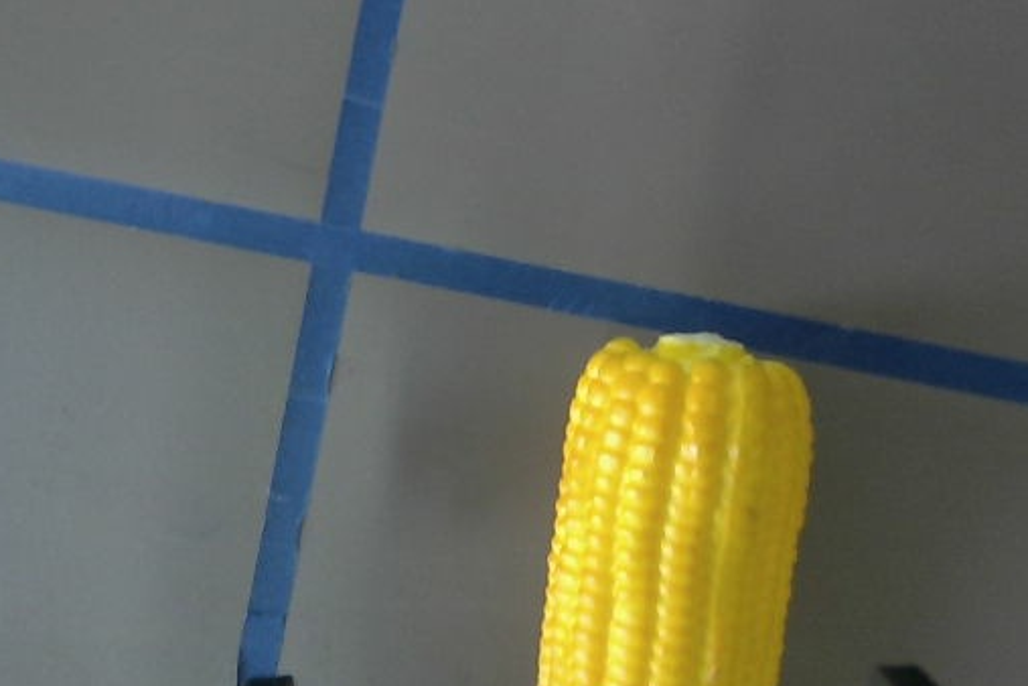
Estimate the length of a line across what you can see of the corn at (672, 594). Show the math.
True size ≈ 5.0 cm
Opposite edges: (548, 577), (785, 610)
Apparent size = sqrt((785 - 548)^2 + (610 - 577)^2) = 239 px
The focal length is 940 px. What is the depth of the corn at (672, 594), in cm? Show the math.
Distance = focal length * true size / apparent size = 940 * 5.0 / 239 = 19.7 cm
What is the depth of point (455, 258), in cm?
22.7
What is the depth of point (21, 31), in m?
0.23
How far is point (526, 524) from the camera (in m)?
0.23
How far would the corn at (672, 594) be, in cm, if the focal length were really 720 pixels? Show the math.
Distance = focal length * true size / apparent size = 720 * 5.0 / 239 = 15.1 cm
